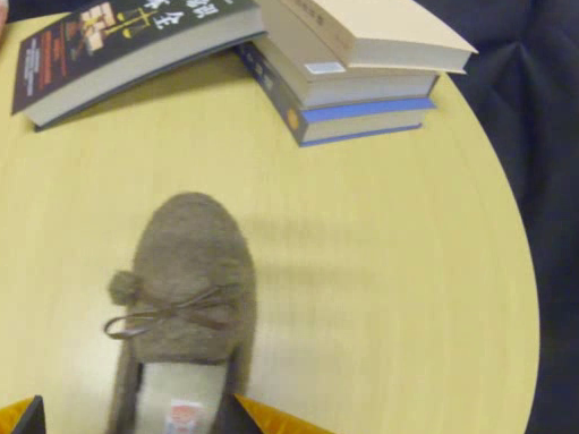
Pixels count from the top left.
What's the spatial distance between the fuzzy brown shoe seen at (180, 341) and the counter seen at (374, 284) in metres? ~0.181 m
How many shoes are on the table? There is one shoe on the table.
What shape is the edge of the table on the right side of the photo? The table's edge is curved.
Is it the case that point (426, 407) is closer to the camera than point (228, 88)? Yes
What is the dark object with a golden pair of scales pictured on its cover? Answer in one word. Book
